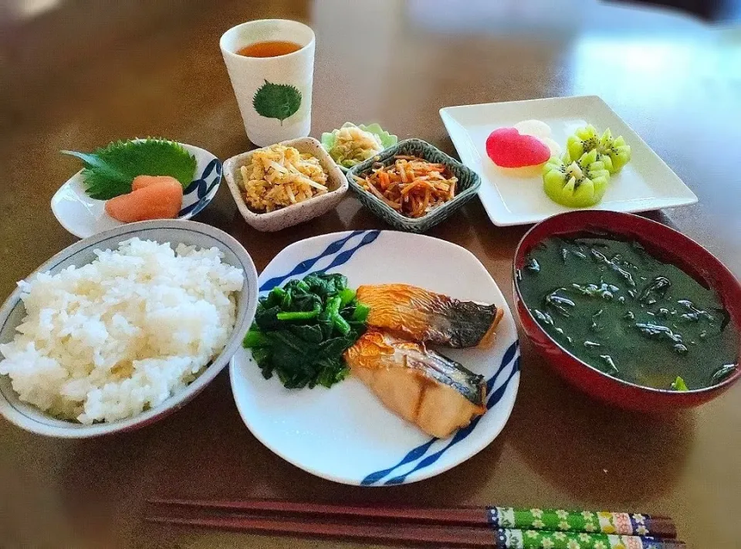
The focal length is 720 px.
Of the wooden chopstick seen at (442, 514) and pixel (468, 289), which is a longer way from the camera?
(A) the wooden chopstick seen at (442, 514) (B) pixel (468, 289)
B
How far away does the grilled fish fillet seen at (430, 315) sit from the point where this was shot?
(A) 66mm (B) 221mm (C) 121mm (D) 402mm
D
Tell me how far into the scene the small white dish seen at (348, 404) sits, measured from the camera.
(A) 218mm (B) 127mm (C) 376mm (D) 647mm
C
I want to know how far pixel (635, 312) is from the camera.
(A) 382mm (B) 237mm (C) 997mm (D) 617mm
A
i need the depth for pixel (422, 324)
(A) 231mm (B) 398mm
B
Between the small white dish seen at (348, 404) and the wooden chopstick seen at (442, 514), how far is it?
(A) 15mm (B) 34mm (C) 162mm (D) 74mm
D
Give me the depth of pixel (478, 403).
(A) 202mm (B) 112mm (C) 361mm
C
